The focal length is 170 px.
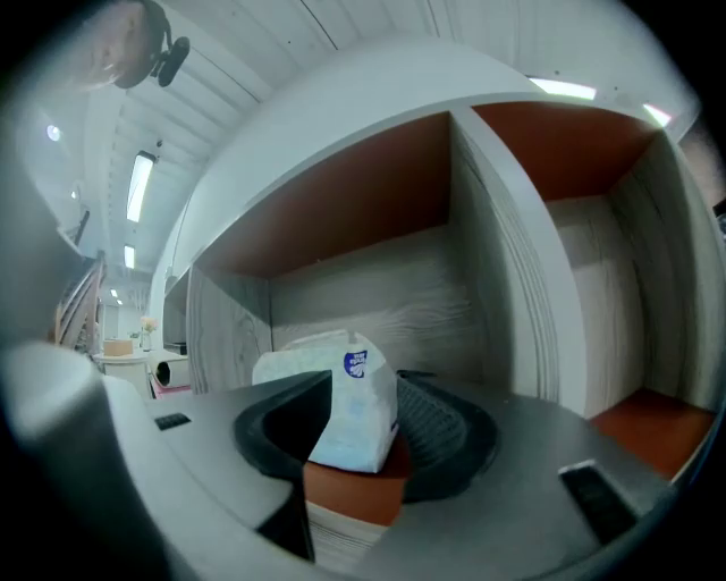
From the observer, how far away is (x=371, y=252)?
0.210 metres

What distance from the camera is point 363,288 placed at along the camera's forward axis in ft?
0.683

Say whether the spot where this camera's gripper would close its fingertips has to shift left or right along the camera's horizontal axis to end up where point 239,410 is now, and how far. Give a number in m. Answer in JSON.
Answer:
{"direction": "left", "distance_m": 0.034}

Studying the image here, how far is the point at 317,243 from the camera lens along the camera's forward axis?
19.1 cm

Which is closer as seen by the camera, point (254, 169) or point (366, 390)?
point (366, 390)

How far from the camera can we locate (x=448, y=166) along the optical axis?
0.333 ft

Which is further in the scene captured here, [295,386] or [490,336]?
[490,336]

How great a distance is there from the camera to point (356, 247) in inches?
8.53

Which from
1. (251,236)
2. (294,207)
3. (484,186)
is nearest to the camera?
(484,186)

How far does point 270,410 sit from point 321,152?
0.136 m

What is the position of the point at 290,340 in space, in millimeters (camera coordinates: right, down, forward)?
(-112, 84, 244)

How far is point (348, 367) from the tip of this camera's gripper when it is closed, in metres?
0.025

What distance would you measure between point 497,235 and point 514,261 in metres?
0.019

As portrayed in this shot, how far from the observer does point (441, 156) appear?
93mm

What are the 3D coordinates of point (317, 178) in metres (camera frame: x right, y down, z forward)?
(-0.032, -0.074, 0.104)

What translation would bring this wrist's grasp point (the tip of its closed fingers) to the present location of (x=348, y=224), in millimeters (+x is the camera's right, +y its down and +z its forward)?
(-8, -115, 56)

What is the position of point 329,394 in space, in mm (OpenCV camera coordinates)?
(-21, 67, 94)

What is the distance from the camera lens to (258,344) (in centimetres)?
23.7

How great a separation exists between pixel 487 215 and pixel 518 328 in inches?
2.41

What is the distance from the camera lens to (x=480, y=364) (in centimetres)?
14.4

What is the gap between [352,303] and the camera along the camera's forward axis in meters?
0.212

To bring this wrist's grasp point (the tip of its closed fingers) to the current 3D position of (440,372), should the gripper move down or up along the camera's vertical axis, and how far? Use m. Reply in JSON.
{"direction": "down", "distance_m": 0.037}

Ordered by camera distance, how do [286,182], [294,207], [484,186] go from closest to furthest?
[484,186]
[286,182]
[294,207]

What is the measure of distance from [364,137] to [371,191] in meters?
0.045

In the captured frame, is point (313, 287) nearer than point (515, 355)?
No

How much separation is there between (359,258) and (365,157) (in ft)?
0.433

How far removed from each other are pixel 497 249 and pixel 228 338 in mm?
301
